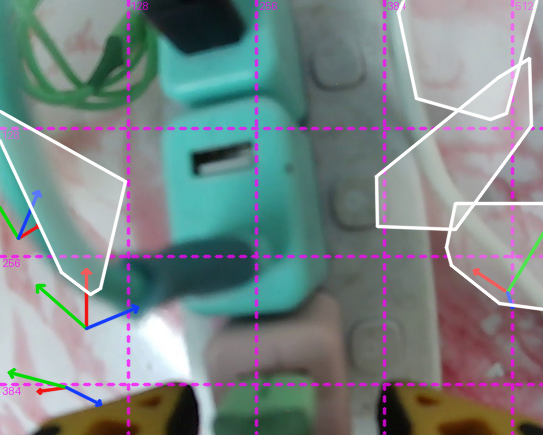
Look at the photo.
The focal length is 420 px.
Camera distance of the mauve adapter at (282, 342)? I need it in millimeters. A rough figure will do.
69

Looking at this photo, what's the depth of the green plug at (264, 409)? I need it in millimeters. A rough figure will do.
58

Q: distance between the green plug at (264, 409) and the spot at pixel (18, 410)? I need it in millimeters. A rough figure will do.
204

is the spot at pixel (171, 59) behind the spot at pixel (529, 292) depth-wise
no

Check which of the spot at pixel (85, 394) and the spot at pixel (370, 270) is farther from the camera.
spot at pixel (85, 394)

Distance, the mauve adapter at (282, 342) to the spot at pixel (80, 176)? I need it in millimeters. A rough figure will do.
141

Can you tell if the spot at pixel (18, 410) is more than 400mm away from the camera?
no

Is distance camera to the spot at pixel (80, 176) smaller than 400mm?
yes

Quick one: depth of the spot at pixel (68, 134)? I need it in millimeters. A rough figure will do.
175

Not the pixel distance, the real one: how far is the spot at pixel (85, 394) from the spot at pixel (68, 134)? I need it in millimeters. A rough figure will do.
123

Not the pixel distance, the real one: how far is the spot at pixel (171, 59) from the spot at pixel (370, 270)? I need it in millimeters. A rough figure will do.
75

